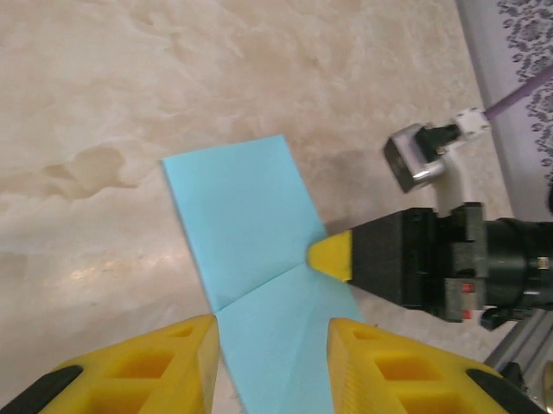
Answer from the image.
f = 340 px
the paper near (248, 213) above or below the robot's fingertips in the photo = above
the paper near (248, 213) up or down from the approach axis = down
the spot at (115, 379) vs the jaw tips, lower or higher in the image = lower
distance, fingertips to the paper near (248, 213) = 0.151 m
